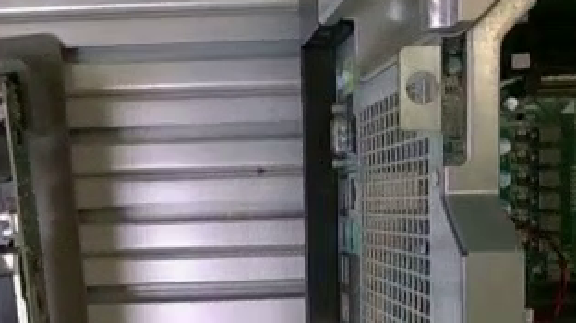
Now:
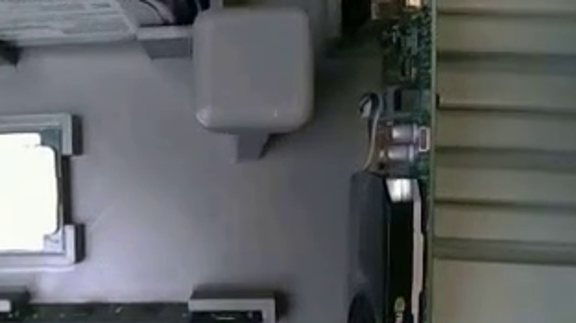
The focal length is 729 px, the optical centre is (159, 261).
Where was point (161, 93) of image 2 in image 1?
out of view
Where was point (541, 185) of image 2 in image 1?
[189, 234]
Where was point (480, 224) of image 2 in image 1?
[144, 271]
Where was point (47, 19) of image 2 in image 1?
out of view
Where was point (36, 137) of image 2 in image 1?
out of view
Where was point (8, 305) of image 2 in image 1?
out of view
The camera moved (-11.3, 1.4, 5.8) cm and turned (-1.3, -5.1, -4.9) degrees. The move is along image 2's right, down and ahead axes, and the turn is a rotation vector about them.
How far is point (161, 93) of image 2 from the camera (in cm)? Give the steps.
Same point in image 1: out of view, so can't triangulate
Depth ≈ 31.0 cm
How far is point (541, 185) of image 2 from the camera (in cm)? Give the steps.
Same point in image 1: (189, 234)
Lens distortion: small
Corrected for the turn = (189, 234) rotated by (1.3, 5.1, 4.9) degrees = (257, 223)
Shift in x = 257 − 541 = -284 px
Pixels from centre = 257 − 159 = 98 px
Depth = (focal length × move right − pixels from centre × move ahead) / shift = (729 × (-11.3) − 98 × 5.8) / (-284) = (-8237.7 − 568.4) / (-284) = -8806.1 / (-284) = 31.0 cm
